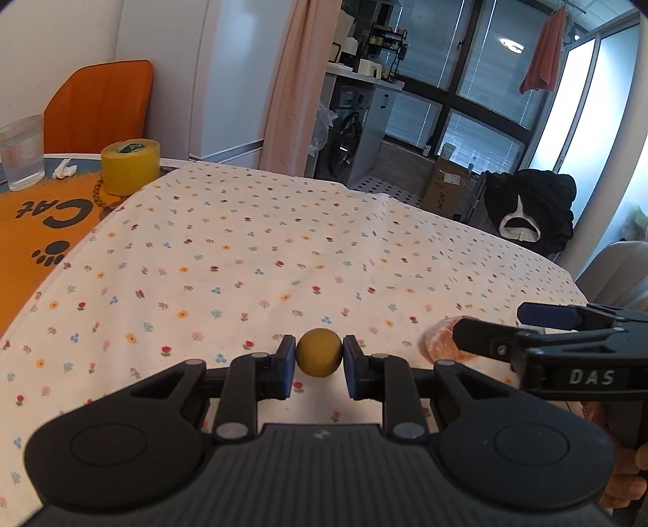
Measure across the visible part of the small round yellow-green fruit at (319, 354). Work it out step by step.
Physical span ≈ 2.5 cm
Opposite edges: (319, 328), (319, 377)
Apparent span = 377 - 328 = 49 px
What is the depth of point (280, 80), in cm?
89.7
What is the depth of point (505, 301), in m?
0.30
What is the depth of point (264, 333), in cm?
19.9
